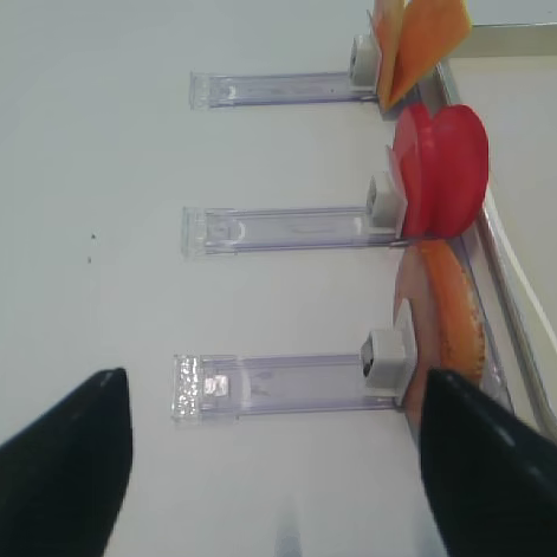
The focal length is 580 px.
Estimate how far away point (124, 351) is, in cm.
34.4
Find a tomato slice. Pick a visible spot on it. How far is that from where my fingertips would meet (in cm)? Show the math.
Where the fingertips would meet: at (277, 391), depth ≈ 12.1 cm
Tomato slice: at (461, 141), depth ≈ 33.3 cm
Ahead = object depth - fingertip depth = 33.3 - 12.1 = 21.2 cm
Right of the fingertips ≈ 10.7 cm
Down from the fingertips ≈ -9.5 cm
Straight-line distance = √(ahead² + right² + down²) = √(21.2² + 10.7² + (-9.5)²) = 25.6 cm
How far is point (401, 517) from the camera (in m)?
0.289
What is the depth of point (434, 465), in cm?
11.2
